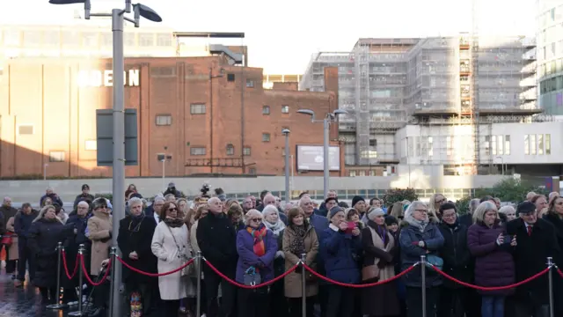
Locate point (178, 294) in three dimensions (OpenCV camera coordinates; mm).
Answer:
(-1692, 2225, 11156)

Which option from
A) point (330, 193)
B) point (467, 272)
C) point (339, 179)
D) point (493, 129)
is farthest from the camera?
point (493, 129)

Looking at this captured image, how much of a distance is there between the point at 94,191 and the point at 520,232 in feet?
151

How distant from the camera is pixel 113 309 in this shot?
1157 centimetres

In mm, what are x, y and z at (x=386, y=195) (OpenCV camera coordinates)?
(5708, 1982, 37000)

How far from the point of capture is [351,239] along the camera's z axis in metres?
10.1

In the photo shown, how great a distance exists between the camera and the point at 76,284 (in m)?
13.8

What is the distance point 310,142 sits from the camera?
235ft

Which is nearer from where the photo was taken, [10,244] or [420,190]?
[10,244]

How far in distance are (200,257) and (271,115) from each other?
197 feet

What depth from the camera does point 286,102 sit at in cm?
7112

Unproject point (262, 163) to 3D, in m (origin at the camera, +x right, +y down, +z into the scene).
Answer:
(-1.92, 0.49, 69.06)

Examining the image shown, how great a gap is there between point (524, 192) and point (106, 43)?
1966 inches

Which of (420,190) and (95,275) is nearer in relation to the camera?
(95,275)

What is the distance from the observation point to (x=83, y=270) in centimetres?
1249

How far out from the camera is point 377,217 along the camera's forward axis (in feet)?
33.6

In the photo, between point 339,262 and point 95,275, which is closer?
point 339,262

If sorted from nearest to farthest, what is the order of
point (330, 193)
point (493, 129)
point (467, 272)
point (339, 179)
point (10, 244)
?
point (467, 272) < point (330, 193) < point (10, 244) < point (339, 179) < point (493, 129)

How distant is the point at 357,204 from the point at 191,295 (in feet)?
13.0

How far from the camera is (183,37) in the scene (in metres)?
76.6

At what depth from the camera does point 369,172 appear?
78.8 meters

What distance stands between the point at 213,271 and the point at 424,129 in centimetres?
7047

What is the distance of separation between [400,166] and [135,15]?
2396 inches
